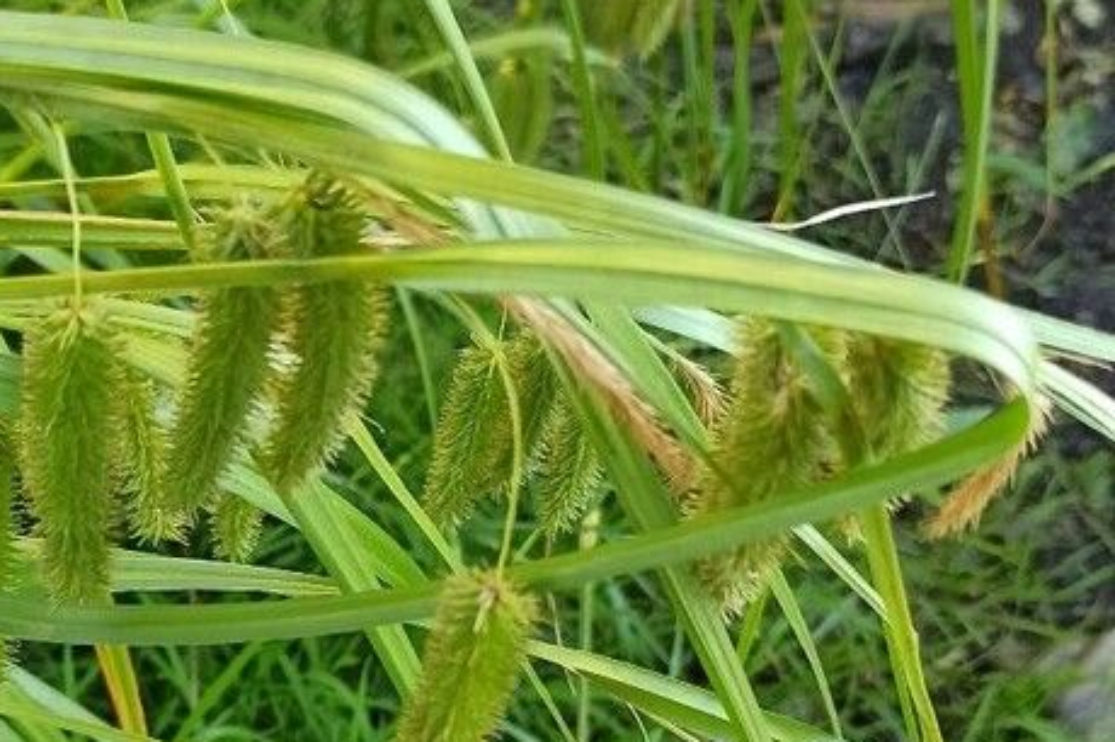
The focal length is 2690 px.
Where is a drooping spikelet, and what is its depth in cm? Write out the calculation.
Position in the image: (323, 338)
Edges: (309, 476), (338, 183)
Size in the image = sqrt((338 - 309)^2 + (476 - 183)^2) = 294 px
Physical size: about 5.0 cm
Distance = focal length * physical size / size in the image = 2690 * 5.0 / 294 = 45.7 cm
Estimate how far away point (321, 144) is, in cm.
44.9
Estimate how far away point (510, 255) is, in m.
0.44
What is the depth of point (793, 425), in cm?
44.3
